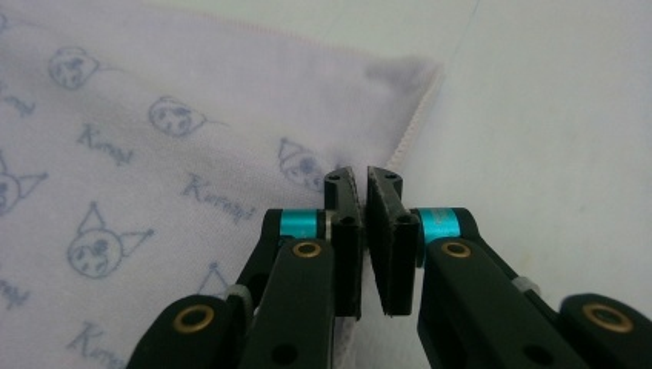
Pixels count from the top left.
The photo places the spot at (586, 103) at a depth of 15.3 centimetres.
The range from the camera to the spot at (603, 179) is 13.4 centimetres.
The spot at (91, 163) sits 14.9 centimetres from the camera.
